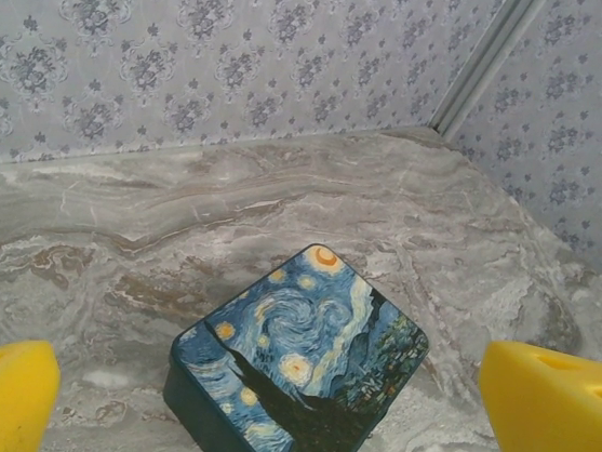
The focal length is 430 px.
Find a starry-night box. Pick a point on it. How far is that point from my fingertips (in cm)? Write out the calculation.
Where the fingertips would meet: at (267, 365), depth ≈ 9.3 cm
Starry-night box: at (285, 375), depth ≈ 28.4 cm
Ahead = object depth - fingertip depth = 28.4 - 9.3 = 19.1 cm
Right of the fingertips ≈ 1.5 cm
Down from the fingertips ≈ 7.9 cm
Total distance = sqrt(ahead^2 + right^2 + down^2) = sqrt(19.1^2 + 1.5^2 + 7.9^2) = 20.7 cm
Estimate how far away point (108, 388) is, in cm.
31.8
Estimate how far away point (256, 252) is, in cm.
45.9
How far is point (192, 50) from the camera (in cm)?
48.7
